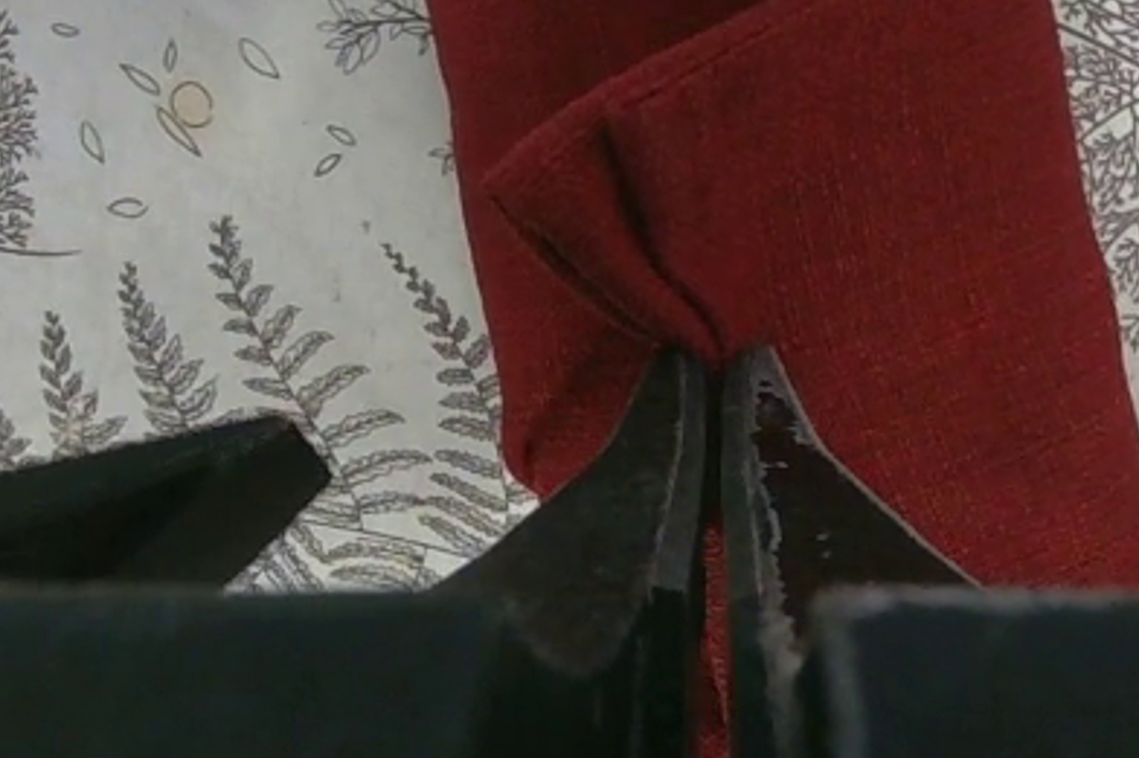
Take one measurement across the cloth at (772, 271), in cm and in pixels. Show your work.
Physical span ≈ 8.4 cm
Opposite edges: (491, 319), (1087, 218)
Span in the image = √((1087 - 491)² + (319 - 218)²) = 604 px
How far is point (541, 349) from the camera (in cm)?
17.7
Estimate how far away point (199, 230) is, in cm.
20.5
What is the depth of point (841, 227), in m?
0.15
